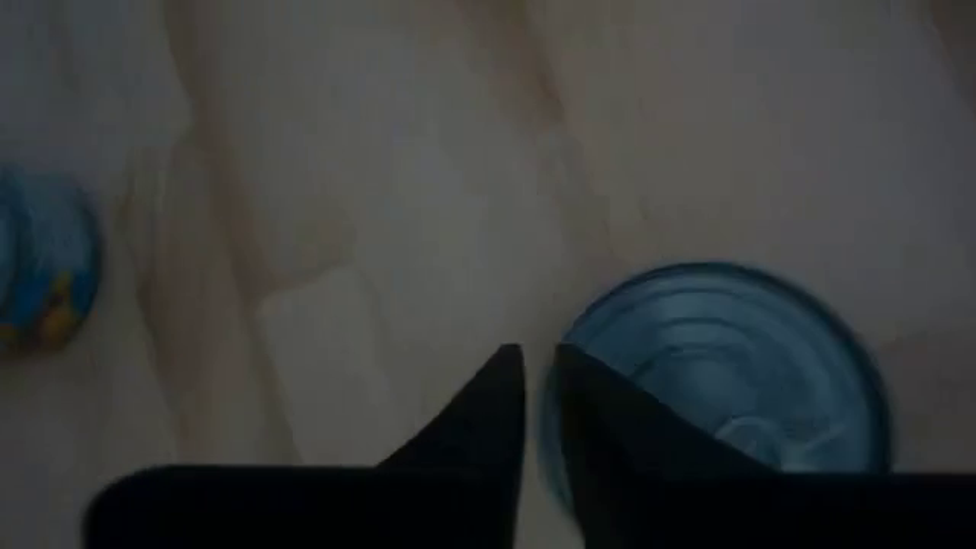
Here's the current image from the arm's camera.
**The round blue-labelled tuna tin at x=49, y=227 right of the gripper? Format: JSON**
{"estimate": false}

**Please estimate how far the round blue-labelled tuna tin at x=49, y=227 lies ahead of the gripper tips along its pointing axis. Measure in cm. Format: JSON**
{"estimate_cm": 9}

